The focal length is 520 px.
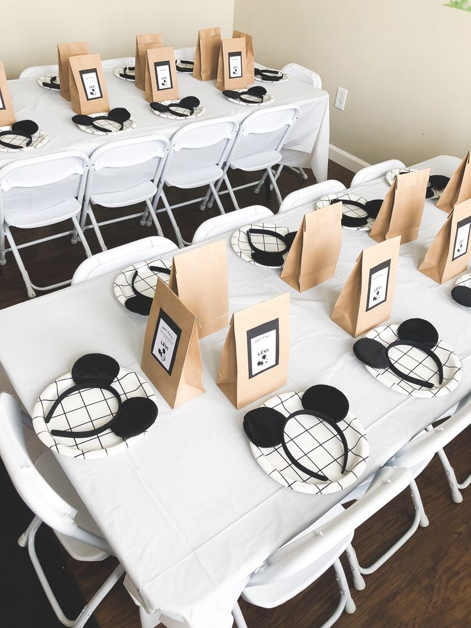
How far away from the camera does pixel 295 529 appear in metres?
1.26

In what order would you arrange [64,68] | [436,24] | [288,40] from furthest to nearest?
[288,40] → [436,24] → [64,68]

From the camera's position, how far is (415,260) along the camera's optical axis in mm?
2223

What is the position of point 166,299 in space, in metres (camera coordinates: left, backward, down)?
(0.19, -1.44, -0.04)

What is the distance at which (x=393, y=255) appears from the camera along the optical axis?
178cm

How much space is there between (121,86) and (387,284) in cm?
246

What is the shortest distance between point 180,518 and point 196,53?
3.24 m

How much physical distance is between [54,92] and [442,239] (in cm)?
245

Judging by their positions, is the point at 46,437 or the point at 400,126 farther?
the point at 400,126

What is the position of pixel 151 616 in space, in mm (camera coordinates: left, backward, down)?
(217, -1331, 780)

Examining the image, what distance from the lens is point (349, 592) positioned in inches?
73.5

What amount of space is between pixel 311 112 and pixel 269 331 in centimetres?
267

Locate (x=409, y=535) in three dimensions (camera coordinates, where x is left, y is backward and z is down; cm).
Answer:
(-69, -204, 87)

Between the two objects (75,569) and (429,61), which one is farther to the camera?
(429,61)

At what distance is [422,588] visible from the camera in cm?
194

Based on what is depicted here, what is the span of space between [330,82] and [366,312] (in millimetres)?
3370

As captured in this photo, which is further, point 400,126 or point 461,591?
point 400,126

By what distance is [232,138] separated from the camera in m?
3.13

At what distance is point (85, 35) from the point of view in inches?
166

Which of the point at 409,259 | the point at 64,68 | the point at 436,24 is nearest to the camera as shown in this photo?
the point at 409,259

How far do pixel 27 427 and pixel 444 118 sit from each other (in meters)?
3.51

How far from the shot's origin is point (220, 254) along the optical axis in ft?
5.44

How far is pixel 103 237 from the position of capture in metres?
3.40
